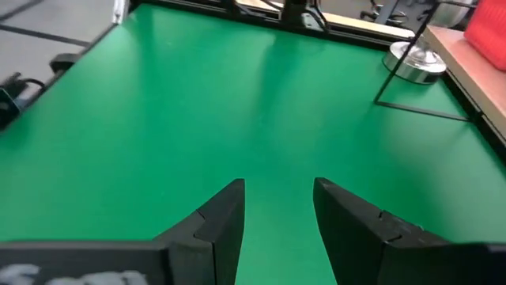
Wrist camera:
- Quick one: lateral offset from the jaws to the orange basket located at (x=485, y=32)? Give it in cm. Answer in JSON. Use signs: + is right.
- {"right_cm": 26.8}
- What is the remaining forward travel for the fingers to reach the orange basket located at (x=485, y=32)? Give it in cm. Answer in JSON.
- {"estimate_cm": 24.1}
